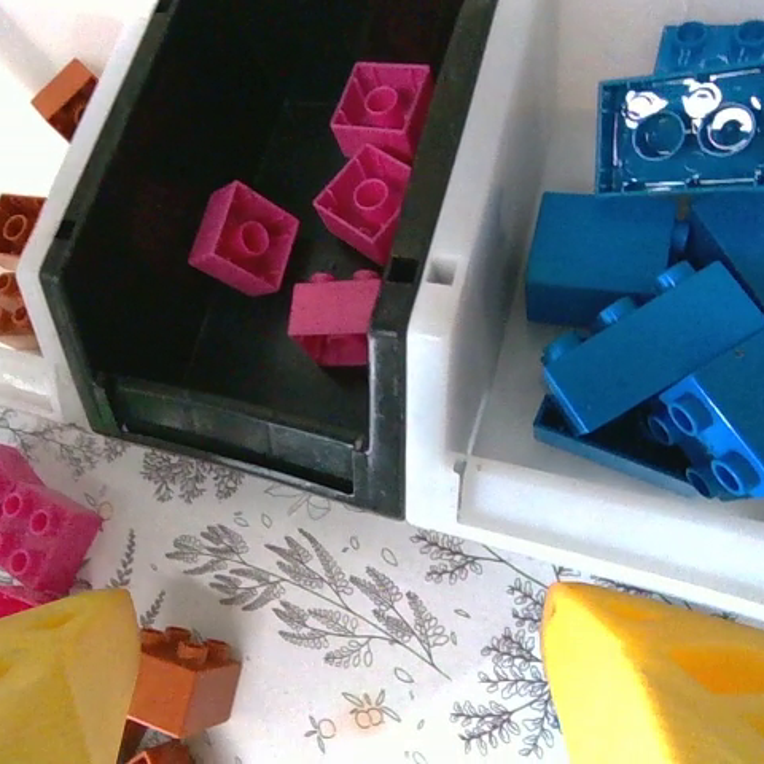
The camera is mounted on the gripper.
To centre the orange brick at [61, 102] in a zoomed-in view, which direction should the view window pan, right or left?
Left

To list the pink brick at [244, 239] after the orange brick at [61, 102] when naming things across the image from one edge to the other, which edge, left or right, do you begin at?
Left

